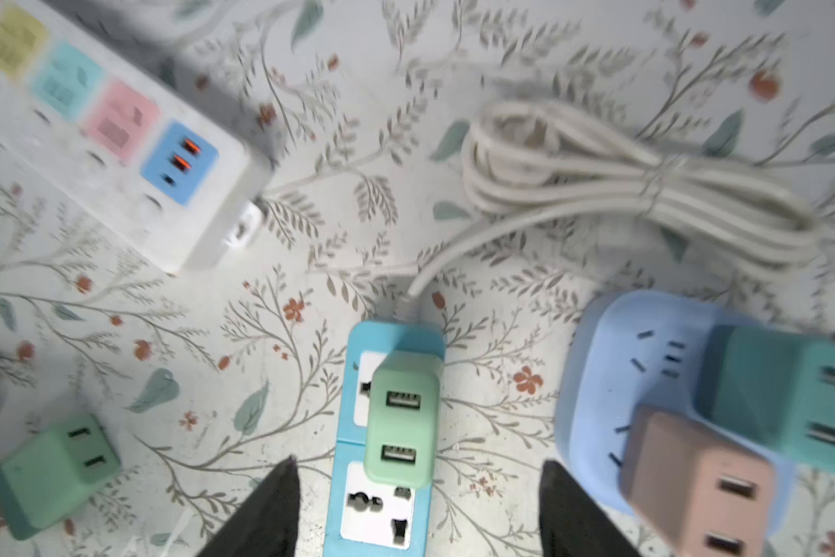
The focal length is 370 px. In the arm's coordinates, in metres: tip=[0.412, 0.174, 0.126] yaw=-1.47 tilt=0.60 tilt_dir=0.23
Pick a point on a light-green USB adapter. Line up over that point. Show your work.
Light-green USB adapter: pixel (403, 425)
Going straight down, the gripper lands at: (425, 433)
Error right in the image ~ -0.008 m
Error up in the image ~ 0.003 m
Image right, in the arm's axes = (cos(yaw), sin(yaw)) = (cos(-1.47), sin(-1.47)) = (0.101, -0.995)
Image up, in the arm's axes = (-sin(yaw), cos(yaw)) = (0.995, 0.101)
Move = error right * image right + error up * image up = -0.008 * (0.101, -0.995) + 0.003 * (0.995, 0.101) = (0.002, 0.008) m
Target = tip + move = (0.412, 0.174) + (0.002, 0.008) = (0.414, 0.182) m
Length of the move = sqrt(0.002**2 + 0.008**2) = 0.008 m
Lined up to begin with (within 0.02 m)? 0.008 < 0.02, so yes
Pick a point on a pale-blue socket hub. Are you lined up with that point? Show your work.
Pale-blue socket hub: pixel (609, 383)
Going straight down, the gripper lands at: (425, 433)
Error right in the image ~ 0.083 m
Error up in the image ~ 0.010 m
Image right, in the arm's axes = (cos(yaw), sin(yaw)) = (cos(-1.47), sin(-1.47)) = (0.101, -0.995)
Image up, in the arm's axes = (-sin(yaw), cos(yaw)) = (0.995, 0.101)
Move = error right * image right + error up * image up = 0.083 * (0.101, -0.995) + 0.010 * (0.995, 0.101) = (0.018, -0.082) m
Target = tip + move = (0.412, 0.174) + (0.018, -0.082) = (0.430, 0.092) m
Length of the move = sqrt(0.018**2 + (-0.082)**2) = 0.084 m
Lined up (within 0.02 m)? 0.084 >= 0.02, so no
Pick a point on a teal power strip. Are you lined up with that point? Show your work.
Teal power strip: pixel (376, 519)
Going straight down, the gripper lands at: (425, 433)
Error right in the image ~ -0.027 m
Error up in the image ~ -0.051 m
Image right, in the arm's axes = (cos(yaw), sin(yaw)) = (cos(-1.47), sin(-1.47)) = (0.101, -0.995)
Image up, in the arm's axes = (-sin(yaw), cos(yaw)) = (0.995, 0.101)
Move = error right * image right + error up * image up = -0.027 * (0.101, -0.995) + (-0.051) * (0.995, 0.101) = (-0.053, 0.022) m
Target = tip + move = (0.412, 0.174) + (-0.053, 0.022) = (0.359, 0.196) m
Length of the move = sqrt((-0.053)**2 + 0.022**2) = 0.057 m
Lined up (within 0.02 m)? 0.057 >= 0.02, so no
